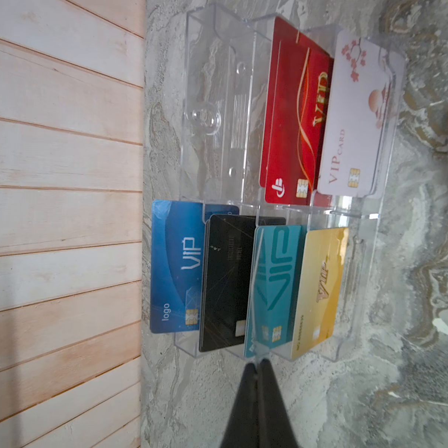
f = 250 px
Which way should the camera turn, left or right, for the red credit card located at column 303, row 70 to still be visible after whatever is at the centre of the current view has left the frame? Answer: right
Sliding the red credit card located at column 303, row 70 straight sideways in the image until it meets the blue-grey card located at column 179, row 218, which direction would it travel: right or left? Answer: left
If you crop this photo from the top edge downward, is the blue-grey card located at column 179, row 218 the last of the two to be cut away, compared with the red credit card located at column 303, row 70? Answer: yes
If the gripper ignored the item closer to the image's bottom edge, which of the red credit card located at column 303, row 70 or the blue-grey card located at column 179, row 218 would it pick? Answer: the red credit card
